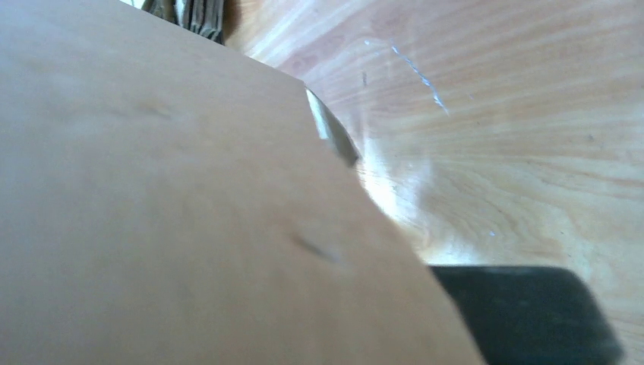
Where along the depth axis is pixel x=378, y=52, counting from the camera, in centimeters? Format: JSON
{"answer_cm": 14.9}
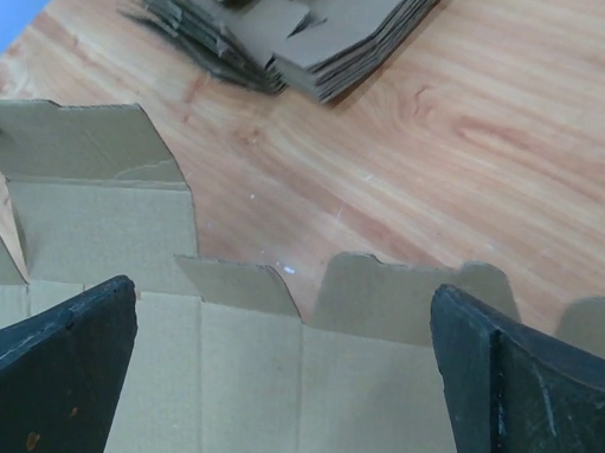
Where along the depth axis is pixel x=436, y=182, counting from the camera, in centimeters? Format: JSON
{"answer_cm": 33.1}
